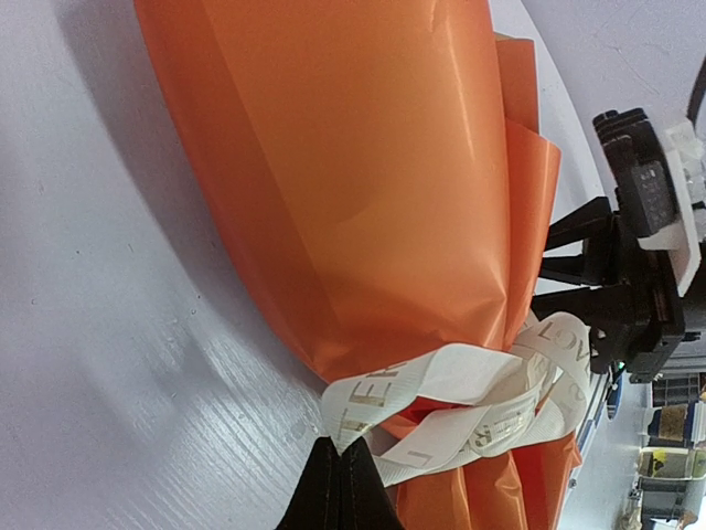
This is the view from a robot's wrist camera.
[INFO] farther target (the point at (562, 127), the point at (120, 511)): point at (562, 127)
